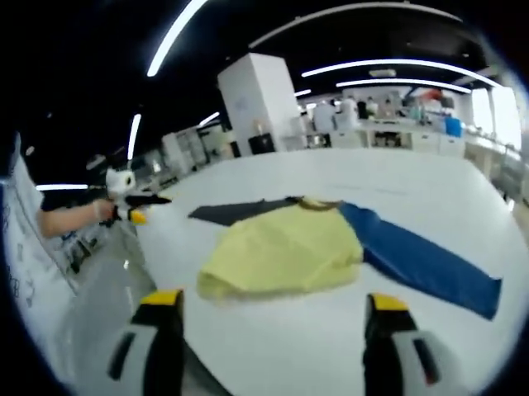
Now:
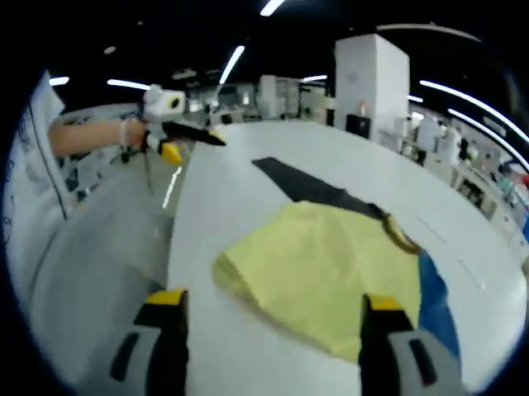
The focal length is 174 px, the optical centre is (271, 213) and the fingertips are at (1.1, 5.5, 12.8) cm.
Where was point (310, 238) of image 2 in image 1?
[251, 240]
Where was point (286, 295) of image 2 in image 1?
[256, 274]
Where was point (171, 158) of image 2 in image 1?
[140, 221]
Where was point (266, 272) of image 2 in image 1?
[234, 270]
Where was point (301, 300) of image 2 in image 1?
[266, 273]
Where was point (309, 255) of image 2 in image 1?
[256, 249]
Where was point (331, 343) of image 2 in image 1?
[301, 282]
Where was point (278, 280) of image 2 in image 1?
[245, 270]
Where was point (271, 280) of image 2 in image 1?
[240, 272]
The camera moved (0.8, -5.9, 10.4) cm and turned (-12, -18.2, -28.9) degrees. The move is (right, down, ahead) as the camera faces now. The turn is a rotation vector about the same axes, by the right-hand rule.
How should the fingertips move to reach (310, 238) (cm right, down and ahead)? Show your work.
Same point in image 1: (251, 240)
Lens distortion: small
Without the rotation = (251, 240) rotated by (12, 18.2, 28.9) degrees = (303, 205)
Shift in y = 205 - 238 = -33 px
Pixels from centre = 205 - 213 = -8 px
Depth = (focal length × move down - pixels from centre × move ahead) / shift = (174 × (-5.9) - (-8) × 10.4) / (-33) = (-1026.6 - (-83.2)) / (-33) = -943.4 / (-33) = 28.6 cm
Right of the camera = (x - centre x) × depth / focal length = (310 - 271) × 28.6 / 174 = 6.4 cm
Down from the camera = (y - centre y) × depth / focal length = (238 - 213) × 28.6 / 174 = 4.1 cm
Offset = (right, down, depth) - fingertips = (6.4, 4.1, 28.6) - (1.1, 5.5, 12.8) = (5.3, -1.4, 15.8) cm
Between the fingers? no
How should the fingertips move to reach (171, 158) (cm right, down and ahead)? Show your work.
Same point in image 1: (140, 221)
Lens distortion: too large to triangulate
Depth by eye ≈ 23.3 cm
Right of the camera ≈ -15.9 cm
Down from the camera ≈ -8.8 cm
Offset = (right, down, depth) - fingertips = (-15.9, -8.8, 23.3) - (1.1, 5.5, 12.8) = (-17.0, -14.3, 10.5) cm
Between the fingers? no
